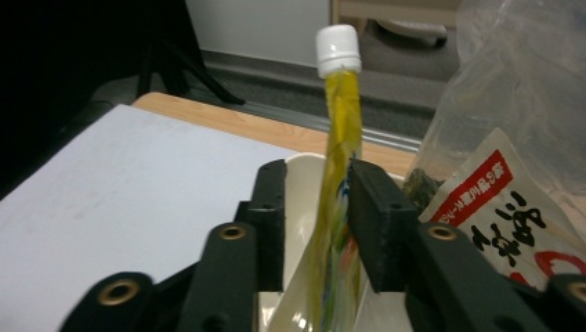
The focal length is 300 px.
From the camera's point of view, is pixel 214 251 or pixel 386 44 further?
pixel 386 44

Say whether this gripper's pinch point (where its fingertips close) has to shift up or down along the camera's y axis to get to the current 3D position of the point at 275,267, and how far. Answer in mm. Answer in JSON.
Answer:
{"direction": "down", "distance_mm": 21}

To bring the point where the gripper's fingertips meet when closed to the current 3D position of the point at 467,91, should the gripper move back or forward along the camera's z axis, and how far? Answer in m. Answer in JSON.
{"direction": "forward", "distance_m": 0.018}

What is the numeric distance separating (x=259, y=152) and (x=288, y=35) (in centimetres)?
116.3

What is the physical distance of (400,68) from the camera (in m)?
1.505

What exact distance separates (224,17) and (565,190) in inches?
62.70

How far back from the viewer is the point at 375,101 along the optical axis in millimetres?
1364

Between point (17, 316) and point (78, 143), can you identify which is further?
point (78, 143)

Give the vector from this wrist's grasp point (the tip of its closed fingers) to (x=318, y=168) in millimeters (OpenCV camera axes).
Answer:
(14, -4, 149)

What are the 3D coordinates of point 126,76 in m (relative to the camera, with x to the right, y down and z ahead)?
(-0.843, -0.452, 1.519)

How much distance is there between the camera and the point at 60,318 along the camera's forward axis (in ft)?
0.921

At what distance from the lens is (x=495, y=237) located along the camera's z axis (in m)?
0.130

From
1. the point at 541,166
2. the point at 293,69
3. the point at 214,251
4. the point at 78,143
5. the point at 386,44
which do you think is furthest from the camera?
the point at 386,44

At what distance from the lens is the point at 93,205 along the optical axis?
362 millimetres

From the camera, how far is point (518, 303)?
5.0 centimetres

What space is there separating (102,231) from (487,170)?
37.1 cm

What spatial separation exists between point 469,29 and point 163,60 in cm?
147.6

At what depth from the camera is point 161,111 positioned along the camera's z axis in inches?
19.41

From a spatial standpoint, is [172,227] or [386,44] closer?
[172,227]

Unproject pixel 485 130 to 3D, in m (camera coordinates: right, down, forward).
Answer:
(0.081, -0.015, 0.125)

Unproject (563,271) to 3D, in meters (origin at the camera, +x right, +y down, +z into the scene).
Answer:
(0.095, 0.037, 0.105)

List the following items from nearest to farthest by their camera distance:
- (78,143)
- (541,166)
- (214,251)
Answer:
(214,251)
(541,166)
(78,143)

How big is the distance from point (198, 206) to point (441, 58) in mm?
1583

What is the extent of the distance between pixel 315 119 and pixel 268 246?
1251 mm

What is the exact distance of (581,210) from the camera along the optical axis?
0.319 feet

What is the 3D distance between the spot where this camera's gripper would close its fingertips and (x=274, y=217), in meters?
0.038

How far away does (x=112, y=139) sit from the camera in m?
0.437
